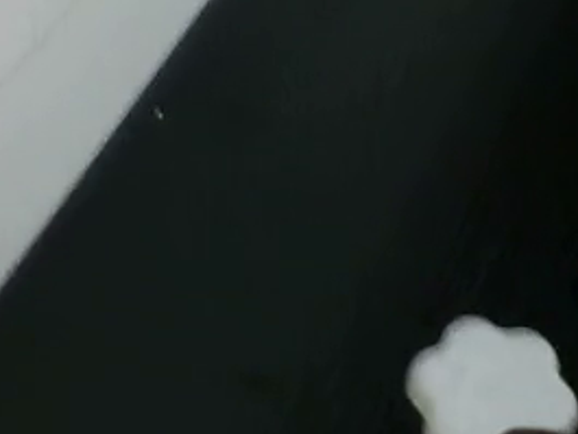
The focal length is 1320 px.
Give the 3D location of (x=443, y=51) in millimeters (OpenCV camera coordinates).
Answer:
(60, -65, 513)

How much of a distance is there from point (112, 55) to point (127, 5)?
17mm

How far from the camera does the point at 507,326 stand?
43.4 centimetres

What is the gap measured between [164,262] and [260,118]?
0.072 m

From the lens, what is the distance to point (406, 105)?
0.493 m

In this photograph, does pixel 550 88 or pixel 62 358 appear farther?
pixel 550 88

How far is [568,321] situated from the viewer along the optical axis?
1.431 feet

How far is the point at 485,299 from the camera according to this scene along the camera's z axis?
17.30 inches

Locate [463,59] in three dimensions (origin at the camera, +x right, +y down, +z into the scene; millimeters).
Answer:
(68, -61, 512)

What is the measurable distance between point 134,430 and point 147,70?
132 millimetres

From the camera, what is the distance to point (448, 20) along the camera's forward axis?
0.525m

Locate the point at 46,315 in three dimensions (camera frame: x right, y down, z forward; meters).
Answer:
(-0.074, 0.030, 0.422)

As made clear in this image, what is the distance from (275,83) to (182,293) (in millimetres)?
99

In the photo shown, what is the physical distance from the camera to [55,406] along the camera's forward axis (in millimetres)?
404

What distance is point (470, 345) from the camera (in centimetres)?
26.7

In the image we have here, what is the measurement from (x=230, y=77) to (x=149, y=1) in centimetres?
5.9

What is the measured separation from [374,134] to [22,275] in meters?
0.135

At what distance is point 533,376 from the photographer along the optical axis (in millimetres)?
262

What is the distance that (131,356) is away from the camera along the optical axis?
16.39 inches
